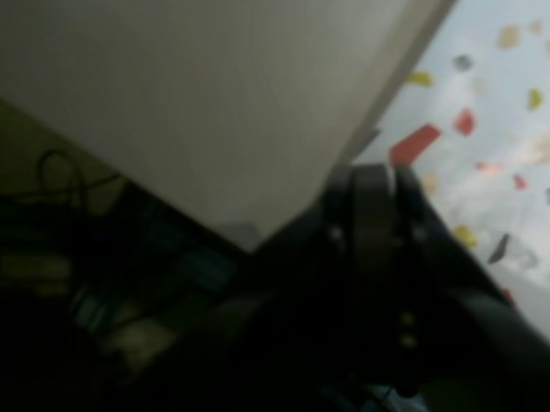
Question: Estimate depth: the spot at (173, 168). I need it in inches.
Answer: 8.1 in.

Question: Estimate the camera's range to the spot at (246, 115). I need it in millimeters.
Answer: Maybe 203 mm.

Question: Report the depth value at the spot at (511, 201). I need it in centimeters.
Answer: I'd say 17.8 cm.

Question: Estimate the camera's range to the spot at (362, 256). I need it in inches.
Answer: The spot at (362, 256) sits about 3.7 in away.

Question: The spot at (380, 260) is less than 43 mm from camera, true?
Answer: Nope

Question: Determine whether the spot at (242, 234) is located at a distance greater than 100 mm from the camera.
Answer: Yep

